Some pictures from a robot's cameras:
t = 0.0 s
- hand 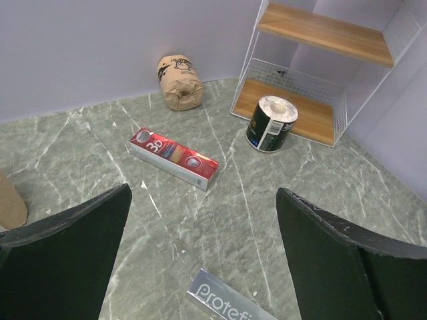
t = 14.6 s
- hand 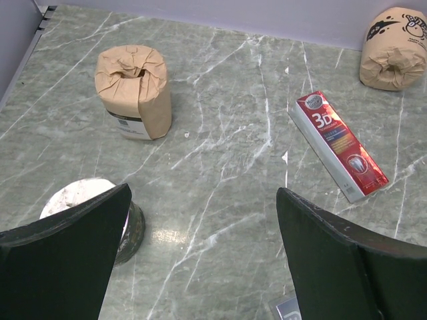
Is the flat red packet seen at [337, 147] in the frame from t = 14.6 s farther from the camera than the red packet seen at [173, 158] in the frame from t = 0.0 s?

nope

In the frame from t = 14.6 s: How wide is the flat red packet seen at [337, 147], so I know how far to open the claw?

about 6.7 centimetres

